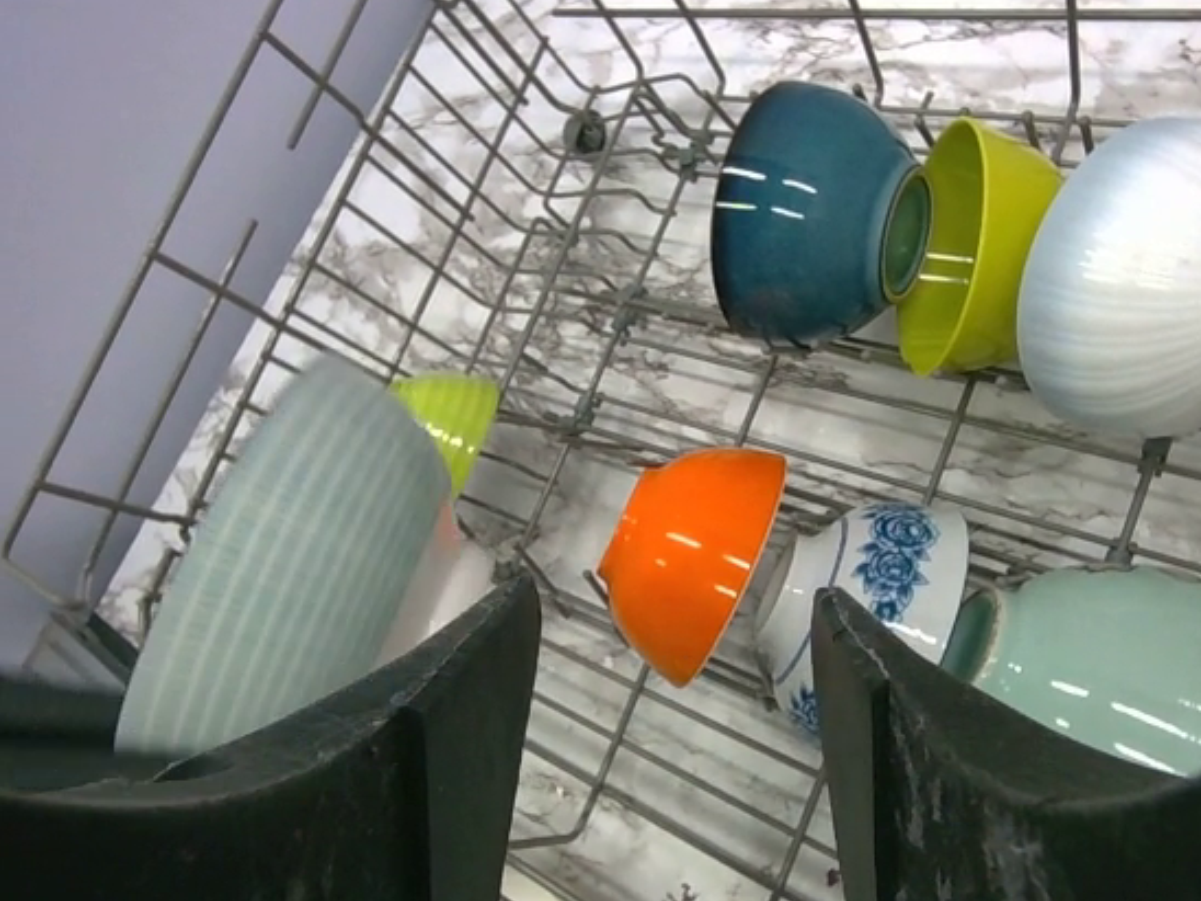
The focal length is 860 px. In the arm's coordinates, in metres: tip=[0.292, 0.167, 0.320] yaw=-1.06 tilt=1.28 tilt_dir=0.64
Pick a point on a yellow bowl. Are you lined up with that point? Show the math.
Yellow bowl: at (996, 187)
Going straight down, the gripper lands at: (958, 755)
Gap right in the picture: about 0.062 m
Gap up in the picture: about 0.195 m
Picture right, in the arm's axes = (cos(yaw), sin(yaw)) = (cos(-1.06), sin(-1.06)) = (0.489, -0.872)
Picture up, in the arm's axes = (-sin(yaw), cos(yaw)) = (0.872, 0.489)
Move = gap right * picture right + gap up * picture up = 0.062 * (0.489, -0.872) + 0.195 * (0.872, 0.489) = (0.200, 0.041) m
Target = tip + move = (0.292, 0.167) + (0.200, 0.041) = (0.492, 0.208) m
Length of the move = sqrt(0.200^2 + 0.041^2) = 0.204 m
Lined up (within 0.02 m)? 0.204 >= 0.02, so no
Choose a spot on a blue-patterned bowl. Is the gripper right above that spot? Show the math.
Blue-patterned bowl: at (899, 555)
Going straight down, the gripper lands at: (958, 755)
Gap right in the picture: about 0.006 m (measured parallel to the ground, though from here the point appears left of the landing spot)
Gap up in the picture: about 0.061 m
Picture right, in the arm's axes = (cos(yaw), sin(yaw)) = (cos(-1.06), sin(-1.06)) = (0.489, -0.872)
Picture up, in the arm's axes = (-sin(yaw), cos(yaw)) = (0.872, 0.489)
Move = gap right * picture right + gap up * picture up = 0.006 * (0.489, -0.872) + 0.061 * (0.872, 0.489) = (0.056, 0.025) m
Target = tip + move = (0.292, 0.167) + (0.056, 0.025) = (0.348, 0.192) m
Length of the move = sqrt(0.056^2 + 0.025^2) = 0.061 m
Lined up (within 0.02 m)? 0.061 >= 0.02, so no
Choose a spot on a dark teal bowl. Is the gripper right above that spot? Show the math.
Dark teal bowl: at (820, 215)
Going straight down, the gripper lands at: (958, 755)
Gap right in the picture: about -0.007 m
Gap up in the picture: about 0.204 m
Picture right, in the arm's axes = (cos(yaw), sin(yaw)) = (cos(-1.06), sin(-1.06)) = (0.489, -0.872)
Picture up, in the arm's axes = (-sin(yaw), cos(yaw)) = (0.872, 0.489)
Move = gap right * picture right + gap up * picture up = -0.007 * (0.489, -0.872) + 0.204 * (0.872, 0.489) = (0.174, 0.106) m
Target = tip + move = (0.292, 0.167) + (0.174, 0.106) = (0.466, 0.273) m
Length of the move = sqrt(0.174^2 + 0.106^2) = 0.204 m
Lined up (within 0.02 m)? 0.204 >= 0.02, so no
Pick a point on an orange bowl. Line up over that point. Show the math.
Orange bowl: at (684, 549)
Going straight down, the gripper lands at: (958, 755)
Gap right in the picture: about -0.081 m
Gap up in the picture: about 0.075 m
Picture right, in the arm's axes = (cos(yaw), sin(yaw)) = (cos(-1.06), sin(-1.06)) = (0.489, -0.872)
Picture up, in the arm's axes = (-sin(yaw), cos(yaw)) = (0.872, 0.489)
Move = gap right * picture right + gap up * picture up = -0.081 * (0.489, -0.872) + 0.075 * (0.872, 0.489) = (0.026, 0.107) m
Target = tip + move = (0.292, 0.167) + (0.026, 0.107) = (0.318, 0.274) m
Length of the move = sqrt(0.026^2 + 0.107^2) = 0.110 m
Lined up to begin with (within 0.02 m)? 0.110 >= 0.02, so no
